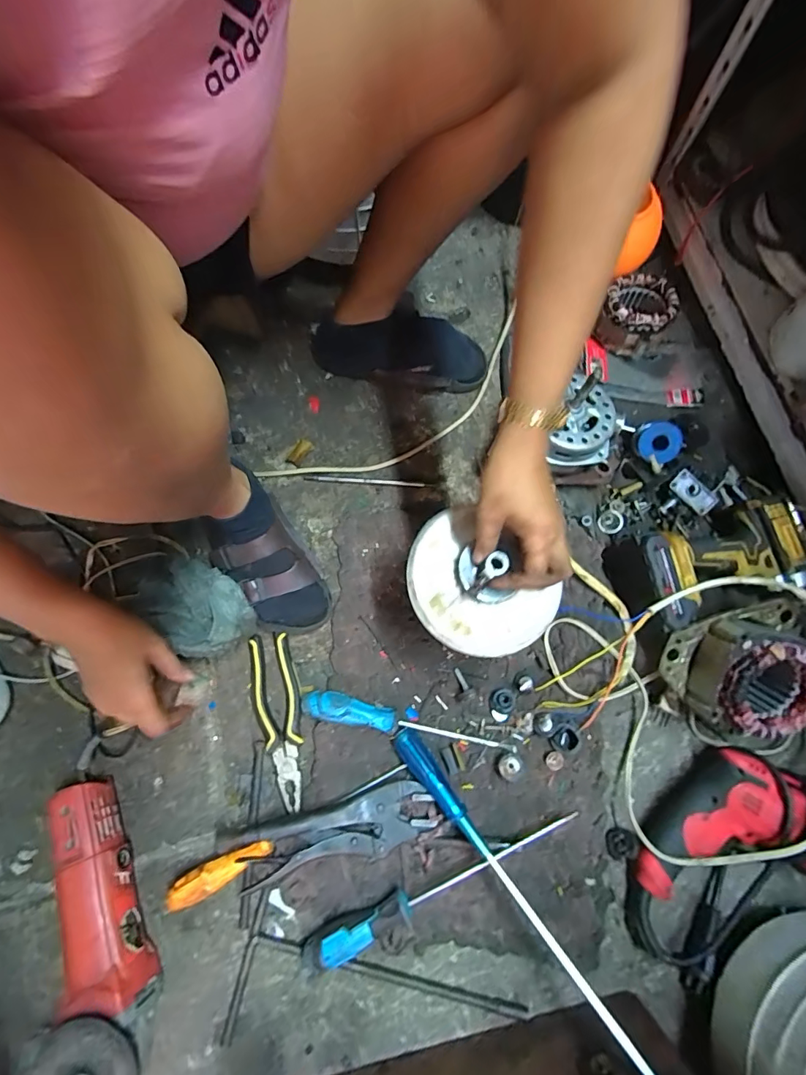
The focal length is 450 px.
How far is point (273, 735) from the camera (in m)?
0.514
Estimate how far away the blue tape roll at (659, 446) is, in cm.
60.2
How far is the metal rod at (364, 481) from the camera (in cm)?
62.3
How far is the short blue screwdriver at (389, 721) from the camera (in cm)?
51.4
